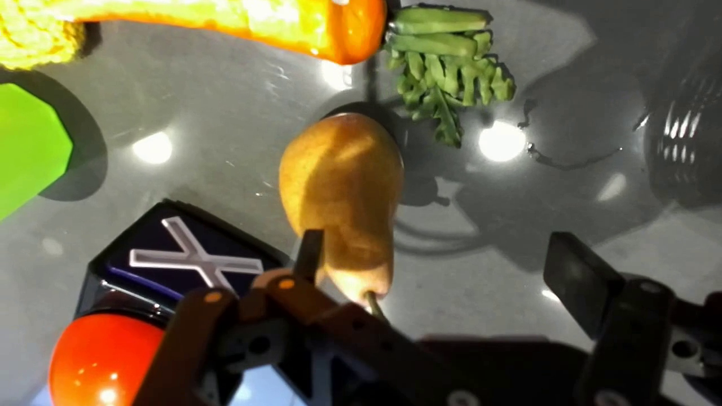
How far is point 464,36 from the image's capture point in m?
0.196

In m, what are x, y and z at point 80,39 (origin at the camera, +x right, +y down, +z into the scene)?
(-0.150, -0.088, 0.221)

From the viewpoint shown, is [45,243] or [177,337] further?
[45,243]

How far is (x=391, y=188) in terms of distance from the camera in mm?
193

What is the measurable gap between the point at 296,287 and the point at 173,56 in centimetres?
18.2

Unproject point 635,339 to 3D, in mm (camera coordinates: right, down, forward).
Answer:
(58, 29, 88)

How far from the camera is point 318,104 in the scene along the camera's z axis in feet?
0.772

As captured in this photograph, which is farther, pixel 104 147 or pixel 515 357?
pixel 104 147

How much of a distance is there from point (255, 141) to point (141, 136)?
7.4 cm

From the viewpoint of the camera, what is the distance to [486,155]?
0.775 feet

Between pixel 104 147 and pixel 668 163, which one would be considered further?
pixel 104 147

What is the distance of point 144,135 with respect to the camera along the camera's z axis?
260 millimetres

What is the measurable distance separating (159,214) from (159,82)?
0.265ft

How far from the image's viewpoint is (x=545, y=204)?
0.245 meters

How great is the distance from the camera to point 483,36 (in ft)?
0.643

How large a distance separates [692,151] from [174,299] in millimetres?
287

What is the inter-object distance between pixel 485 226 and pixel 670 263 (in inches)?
4.48

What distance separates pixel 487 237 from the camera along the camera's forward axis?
0.262 m

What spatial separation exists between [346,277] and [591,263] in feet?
0.286

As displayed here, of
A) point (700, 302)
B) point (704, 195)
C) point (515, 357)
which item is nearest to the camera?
point (515, 357)

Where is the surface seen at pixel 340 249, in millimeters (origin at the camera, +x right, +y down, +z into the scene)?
(-9, 19, 166)

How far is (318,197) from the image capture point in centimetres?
17.7

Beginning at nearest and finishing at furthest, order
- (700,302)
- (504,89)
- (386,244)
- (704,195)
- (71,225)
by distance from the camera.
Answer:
(386,244), (504,89), (704,195), (700,302), (71,225)
